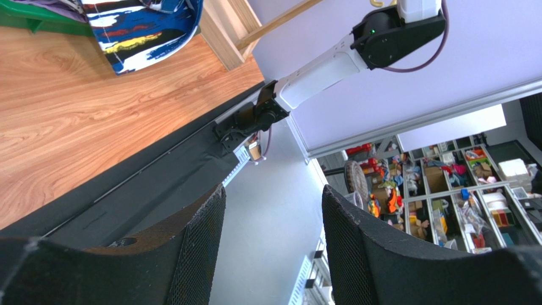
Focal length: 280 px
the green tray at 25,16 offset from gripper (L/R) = 297 mm to the left.
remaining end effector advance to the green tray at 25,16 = 249 mm.
